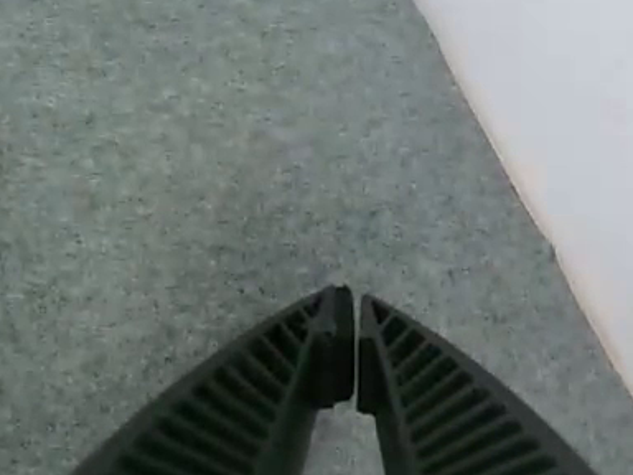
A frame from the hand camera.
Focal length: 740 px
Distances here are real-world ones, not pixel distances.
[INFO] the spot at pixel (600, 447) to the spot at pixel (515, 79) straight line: 11.1 inches
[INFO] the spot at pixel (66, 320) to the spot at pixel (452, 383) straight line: 13.4 inches
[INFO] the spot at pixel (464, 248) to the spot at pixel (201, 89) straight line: 8.6 inches
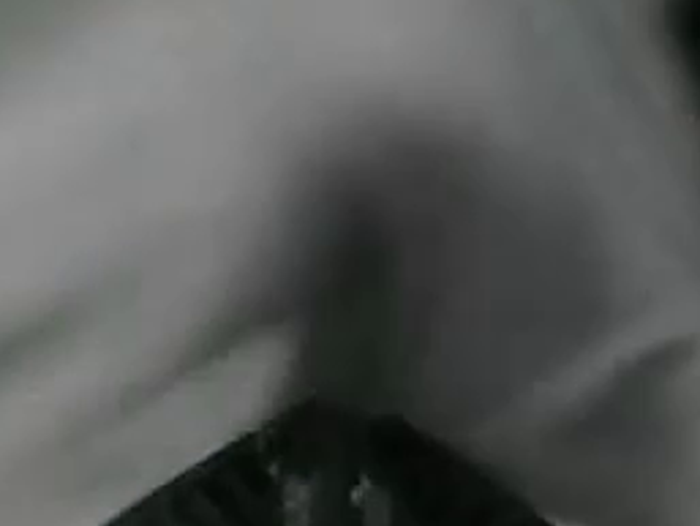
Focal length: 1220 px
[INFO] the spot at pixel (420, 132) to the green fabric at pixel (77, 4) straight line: 1.3 inches
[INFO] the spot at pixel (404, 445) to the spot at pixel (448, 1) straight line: 1.8 inches
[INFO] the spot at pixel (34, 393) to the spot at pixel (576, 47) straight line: 2.6 inches
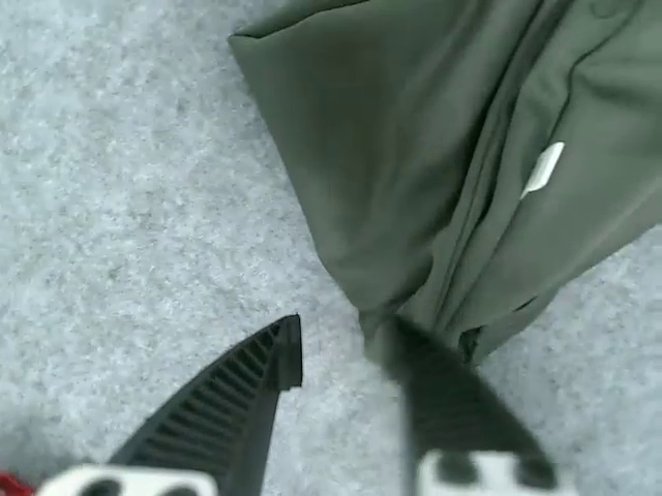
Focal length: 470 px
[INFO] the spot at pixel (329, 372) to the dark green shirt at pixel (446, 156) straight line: 4.3 inches
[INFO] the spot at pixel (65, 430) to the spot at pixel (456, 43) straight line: 9.9 inches
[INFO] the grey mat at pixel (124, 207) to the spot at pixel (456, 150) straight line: 5.6 inches
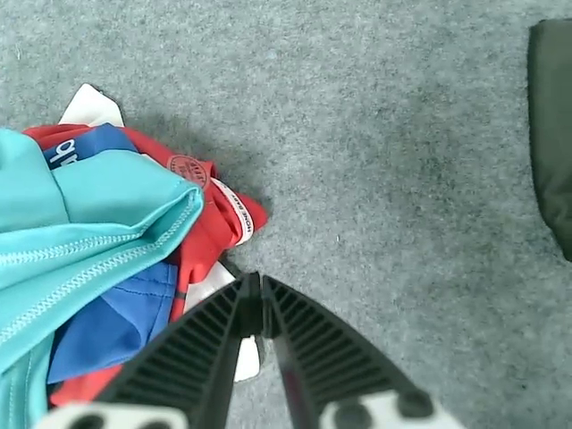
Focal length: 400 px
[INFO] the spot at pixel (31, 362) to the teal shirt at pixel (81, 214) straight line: 3.0 inches
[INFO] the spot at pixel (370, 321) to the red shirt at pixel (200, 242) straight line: 4.9 inches
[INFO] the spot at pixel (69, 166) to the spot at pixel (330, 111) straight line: 6.7 inches
